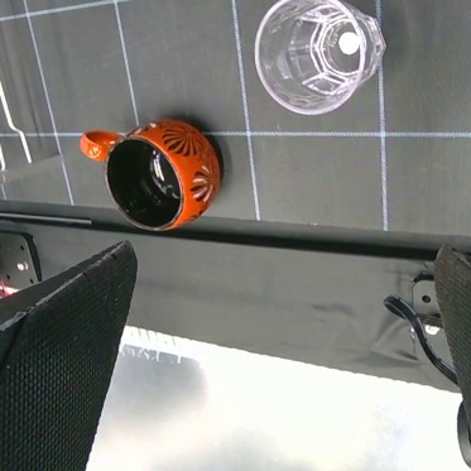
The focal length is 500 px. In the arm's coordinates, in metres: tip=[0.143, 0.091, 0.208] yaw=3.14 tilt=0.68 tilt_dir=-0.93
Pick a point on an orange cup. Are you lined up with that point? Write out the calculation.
Orange cup: pixel (158, 173)
Where the gripper would land if it went straight down: (424, 124)
Offset right in the picture: about -0.206 m
Offset up in the picture: about -0.058 m
Picture right, in the arm's axes = (cos(yaw), sin(yaw)) = (cos(3.14), sin(3.14)) = (-1.000, 0.002)
Picture up, in the arm's axes = (-sin(yaw), cos(yaw)) = (-0.002, -1.000)
Move = offset right * picture right + offset up * picture up = -0.206 * (-1.000, 0.002) + (-0.058) * (-0.002, -1.000) = (0.206, 0.058) m
Target = tip + move = (0.143, 0.091) + (0.206, 0.058) = (0.349, 0.149) m
Distance to move = sqrt(0.206^2 + 0.058^2) = 0.214 m
Lined up (within 0.02 m)? 0.214 >= 0.02, so no
